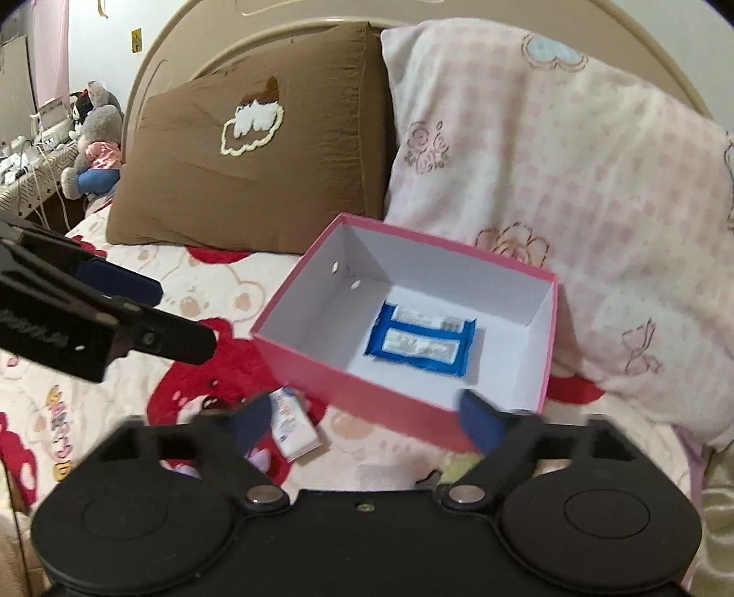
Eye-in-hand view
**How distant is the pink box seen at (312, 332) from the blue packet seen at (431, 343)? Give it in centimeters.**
15.5 centimeters

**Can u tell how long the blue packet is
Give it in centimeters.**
12.1 centimeters

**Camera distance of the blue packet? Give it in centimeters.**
40.2 centimeters

